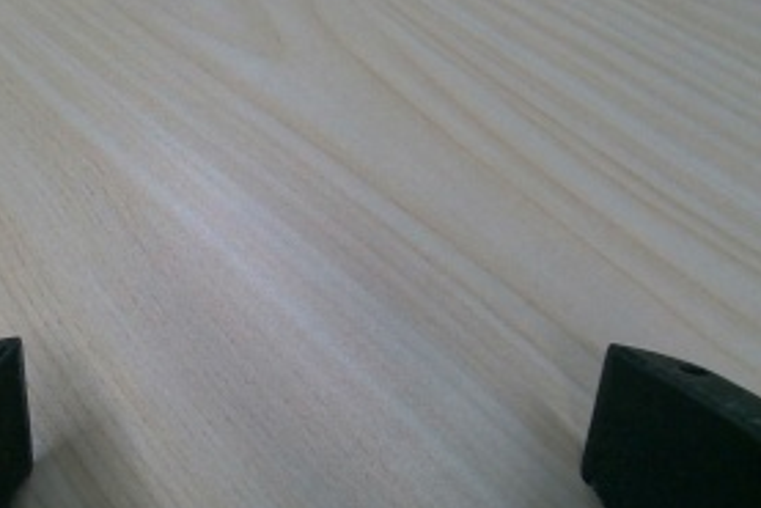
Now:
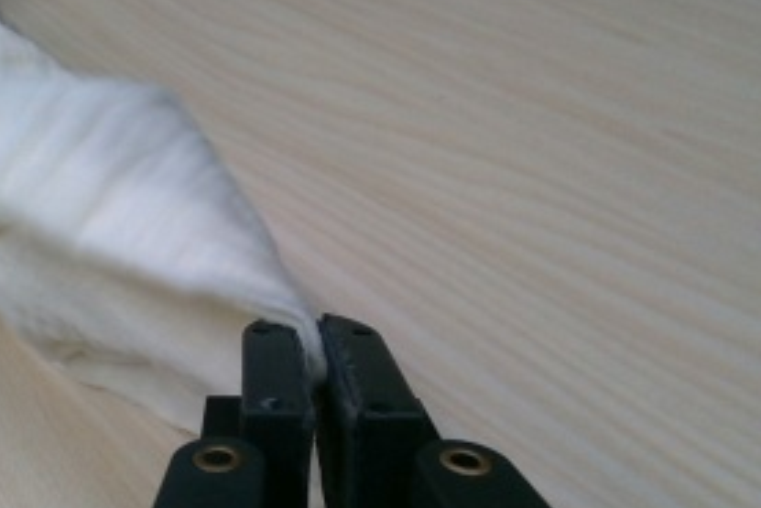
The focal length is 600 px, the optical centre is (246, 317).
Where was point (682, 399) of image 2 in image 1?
out of view
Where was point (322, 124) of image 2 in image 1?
out of view
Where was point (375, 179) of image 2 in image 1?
out of view
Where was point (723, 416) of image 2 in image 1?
out of view
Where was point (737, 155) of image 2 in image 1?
out of view
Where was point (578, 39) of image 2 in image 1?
out of view
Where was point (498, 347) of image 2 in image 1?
out of view
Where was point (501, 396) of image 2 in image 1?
out of view
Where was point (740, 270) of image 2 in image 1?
out of view
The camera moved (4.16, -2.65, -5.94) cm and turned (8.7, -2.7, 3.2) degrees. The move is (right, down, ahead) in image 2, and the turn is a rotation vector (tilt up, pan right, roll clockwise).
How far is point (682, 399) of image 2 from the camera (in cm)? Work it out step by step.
Match in image 1: out of view, so can't triangulate
Depth by eye ≈ 16.7 cm
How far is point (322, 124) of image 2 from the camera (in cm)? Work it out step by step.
Match in image 1: out of view, so can't triangulate
Depth by eye ≈ 25.1 cm
